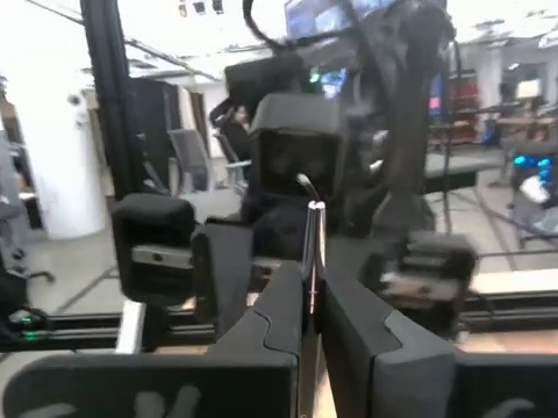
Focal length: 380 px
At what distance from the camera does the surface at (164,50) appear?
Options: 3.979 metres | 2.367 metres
3.979 metres
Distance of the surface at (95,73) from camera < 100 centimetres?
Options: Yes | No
Yes
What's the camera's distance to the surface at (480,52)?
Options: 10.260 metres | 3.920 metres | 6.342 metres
3.920 metres
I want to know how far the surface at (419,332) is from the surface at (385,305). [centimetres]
1.2 centimetres
